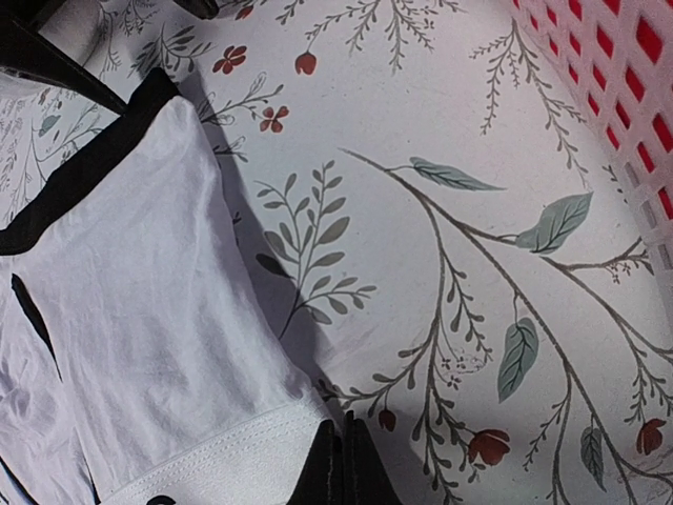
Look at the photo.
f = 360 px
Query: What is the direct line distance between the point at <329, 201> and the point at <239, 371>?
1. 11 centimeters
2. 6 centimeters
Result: 2
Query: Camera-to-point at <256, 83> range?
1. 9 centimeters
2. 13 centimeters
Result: 2
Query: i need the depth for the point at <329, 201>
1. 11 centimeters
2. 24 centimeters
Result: 1
